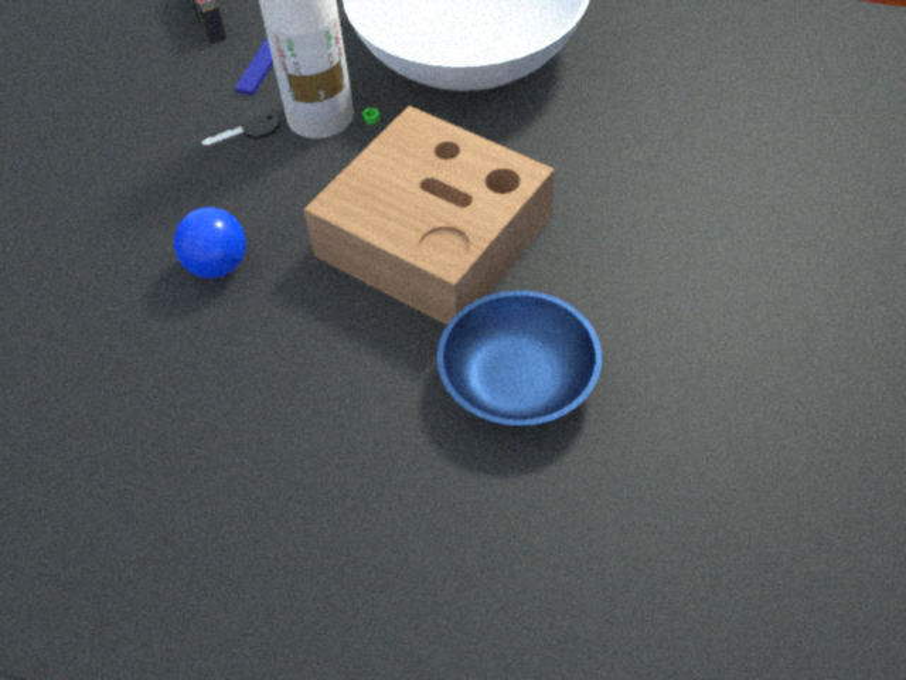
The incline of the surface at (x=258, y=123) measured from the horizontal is 0 degrees.
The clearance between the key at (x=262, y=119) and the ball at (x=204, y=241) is 0.083 m.
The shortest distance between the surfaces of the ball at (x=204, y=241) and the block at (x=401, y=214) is 0.037 m.
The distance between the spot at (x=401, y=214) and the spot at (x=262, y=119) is 0.160 m.
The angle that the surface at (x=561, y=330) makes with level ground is 45 degrees.
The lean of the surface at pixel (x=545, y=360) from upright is 90 degrees.
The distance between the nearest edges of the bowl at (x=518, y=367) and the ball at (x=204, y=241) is 0.130 m.
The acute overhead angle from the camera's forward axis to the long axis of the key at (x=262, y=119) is 76 degrees.
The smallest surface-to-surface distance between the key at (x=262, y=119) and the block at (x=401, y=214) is 0.088 m.
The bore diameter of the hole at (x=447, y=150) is 0.015 m.
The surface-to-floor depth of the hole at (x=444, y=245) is 0.003 m.
